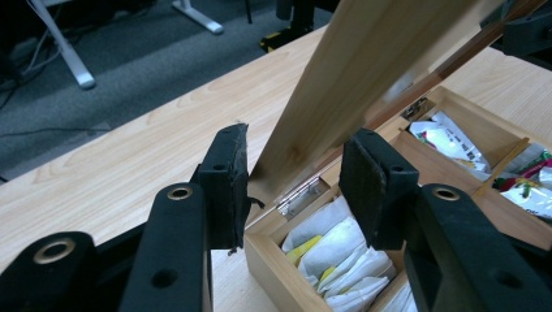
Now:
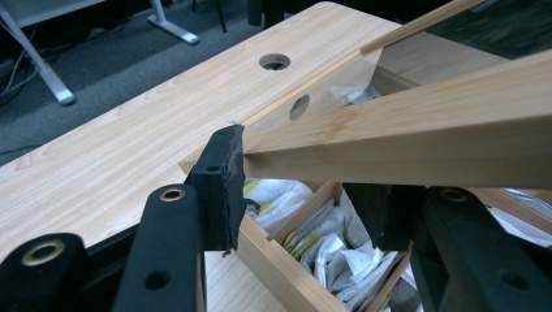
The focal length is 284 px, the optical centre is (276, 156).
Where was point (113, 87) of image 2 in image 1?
[134, 73]
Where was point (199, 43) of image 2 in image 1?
[224, 33]
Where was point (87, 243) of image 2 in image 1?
hidden
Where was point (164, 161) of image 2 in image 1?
hidden
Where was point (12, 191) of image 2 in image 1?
[28, 209]
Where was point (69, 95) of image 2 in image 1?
[90, 79]
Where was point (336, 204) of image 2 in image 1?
hidden
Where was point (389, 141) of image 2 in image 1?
moved
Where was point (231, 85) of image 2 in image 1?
[273, 96]
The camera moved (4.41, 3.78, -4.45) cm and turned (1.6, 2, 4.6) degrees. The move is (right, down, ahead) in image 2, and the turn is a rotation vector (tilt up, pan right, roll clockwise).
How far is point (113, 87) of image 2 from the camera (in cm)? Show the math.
In image 1: (134, 73)
Lens distortion: small
Without the rotation = (134, 73) rotated by (-1.6, -2, -4.6) degrees = (116, 92)
Parallax in y = 92 - 87 = 5 px, too small to triangulate
Estimated depth: about 148.4 cm
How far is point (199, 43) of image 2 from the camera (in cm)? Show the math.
In image 1: (224, 33)
Lens distortion: small
Without the rotation = (224, 33) rotated by (-1.6, -2, -4.6) degrees = (205, 46)
Parallax in x = 205 - 199 = 6 px, too small to triangulate
Estimated depth: about 174.7 cm
